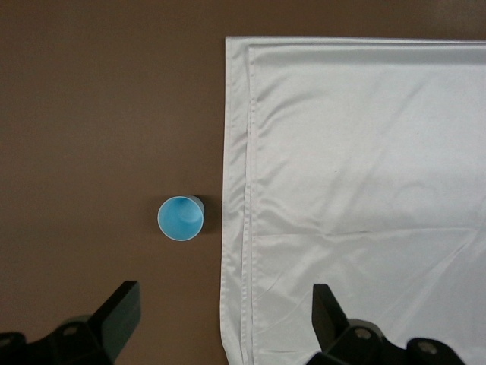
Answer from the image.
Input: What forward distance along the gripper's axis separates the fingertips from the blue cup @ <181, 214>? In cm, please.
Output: 40.8 centimeters.
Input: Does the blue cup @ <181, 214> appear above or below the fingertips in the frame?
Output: Above.
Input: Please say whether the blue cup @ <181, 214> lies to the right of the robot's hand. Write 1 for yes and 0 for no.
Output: 0
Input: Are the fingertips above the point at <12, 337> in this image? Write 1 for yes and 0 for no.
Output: 1.
